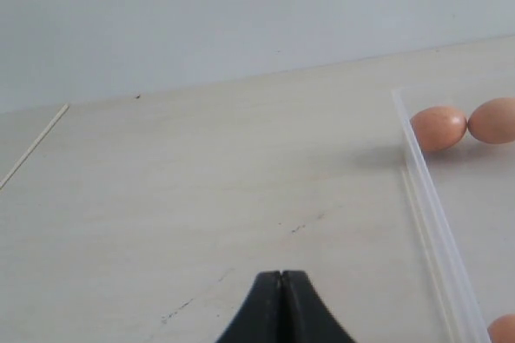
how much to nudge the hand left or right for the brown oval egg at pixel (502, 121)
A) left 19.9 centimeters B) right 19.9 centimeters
B) right 19.9 centimeters
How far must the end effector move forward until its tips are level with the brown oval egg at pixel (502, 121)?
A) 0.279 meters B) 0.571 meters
A) 0.279 meters
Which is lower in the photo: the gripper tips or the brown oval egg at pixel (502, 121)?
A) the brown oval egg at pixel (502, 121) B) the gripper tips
B) the gripper tips
